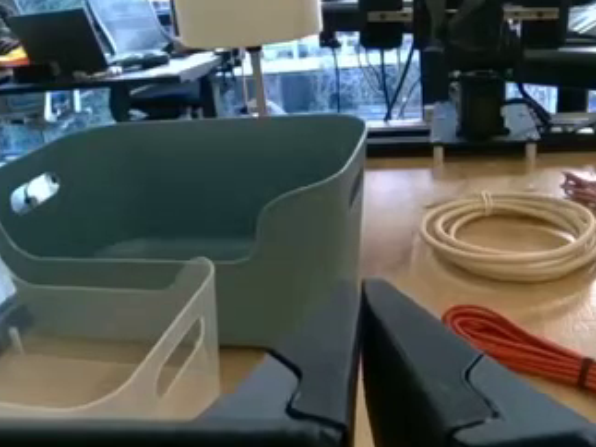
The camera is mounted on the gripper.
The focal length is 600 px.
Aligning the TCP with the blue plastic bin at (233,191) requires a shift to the left.
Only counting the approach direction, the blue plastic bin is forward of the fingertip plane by 42 centimeters.
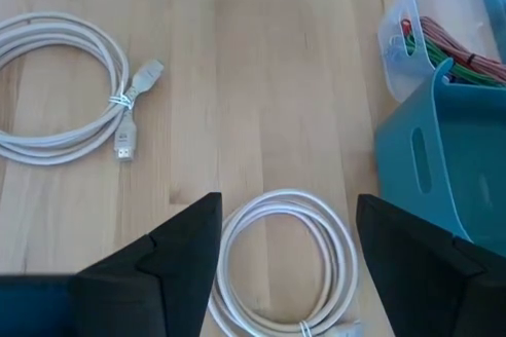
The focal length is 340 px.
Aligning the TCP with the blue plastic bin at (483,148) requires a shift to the right.
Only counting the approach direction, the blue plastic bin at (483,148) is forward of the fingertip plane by 30 centimeters.
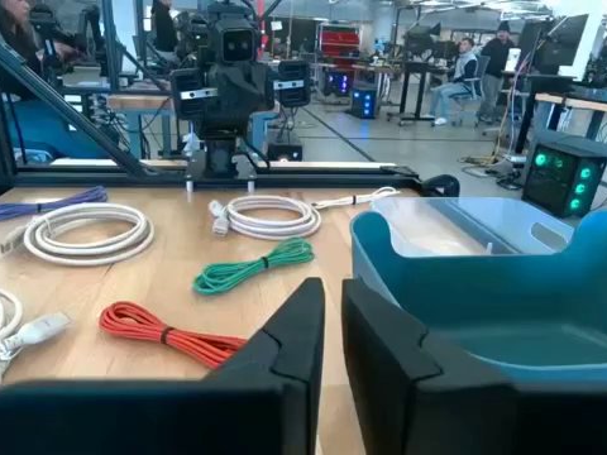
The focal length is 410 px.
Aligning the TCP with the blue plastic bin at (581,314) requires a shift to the right.
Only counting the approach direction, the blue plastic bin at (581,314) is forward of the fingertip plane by 23 centimeters.
